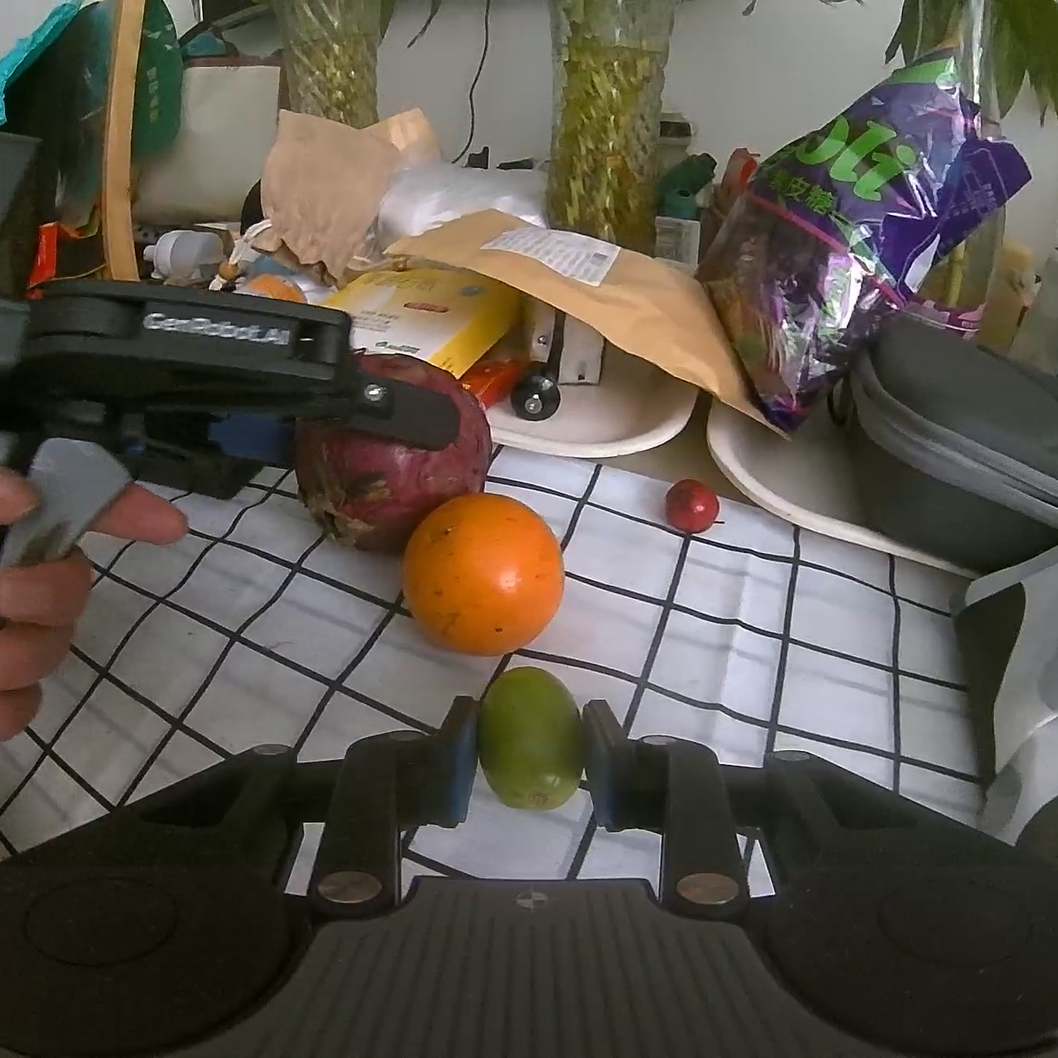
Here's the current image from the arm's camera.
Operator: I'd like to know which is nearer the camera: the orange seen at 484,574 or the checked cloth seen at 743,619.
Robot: Looks like the orange.
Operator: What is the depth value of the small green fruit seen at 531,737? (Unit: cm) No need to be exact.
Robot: Around 13 centimetres.
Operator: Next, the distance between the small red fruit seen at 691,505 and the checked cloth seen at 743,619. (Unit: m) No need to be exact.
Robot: Just about 0.05 metres.
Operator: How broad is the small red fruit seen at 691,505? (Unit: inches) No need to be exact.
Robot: Close to 1 inch.
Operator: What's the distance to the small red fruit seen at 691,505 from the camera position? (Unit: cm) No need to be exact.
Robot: I'd say 24 centimetres.
